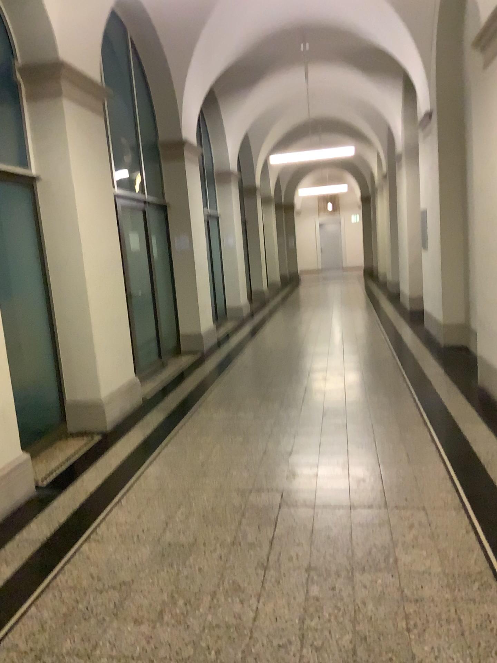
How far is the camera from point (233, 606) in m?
2.32

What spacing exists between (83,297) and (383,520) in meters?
3.06

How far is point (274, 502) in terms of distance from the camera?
321 centimetres

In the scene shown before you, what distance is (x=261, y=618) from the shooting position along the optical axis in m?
2.23

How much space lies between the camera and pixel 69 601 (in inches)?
96.1

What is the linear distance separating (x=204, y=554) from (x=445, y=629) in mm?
1152

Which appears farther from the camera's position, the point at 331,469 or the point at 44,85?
the point at 44,85

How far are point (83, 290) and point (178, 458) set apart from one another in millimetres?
1716

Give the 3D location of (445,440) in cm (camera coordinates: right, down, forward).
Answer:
(140, 82, 389)

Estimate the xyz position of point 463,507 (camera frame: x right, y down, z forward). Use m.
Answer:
(1.17, 0.99, 2.97)

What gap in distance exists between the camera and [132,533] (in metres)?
2.98

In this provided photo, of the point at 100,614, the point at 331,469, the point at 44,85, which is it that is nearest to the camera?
the point at 100,614

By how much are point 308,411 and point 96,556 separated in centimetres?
240

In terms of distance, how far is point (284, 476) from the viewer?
3547 mm

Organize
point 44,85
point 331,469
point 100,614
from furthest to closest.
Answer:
point 44,85, point 331,469, point 100,614

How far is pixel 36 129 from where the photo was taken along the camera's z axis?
177 inches

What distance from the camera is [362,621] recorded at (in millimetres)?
2172

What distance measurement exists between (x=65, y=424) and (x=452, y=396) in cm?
337

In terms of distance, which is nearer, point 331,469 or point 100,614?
point 100,614

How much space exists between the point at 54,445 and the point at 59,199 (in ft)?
6.63

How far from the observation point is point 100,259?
4949 millimetres

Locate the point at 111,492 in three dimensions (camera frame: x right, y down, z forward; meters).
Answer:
(-0.87, 1.07, 3.53)
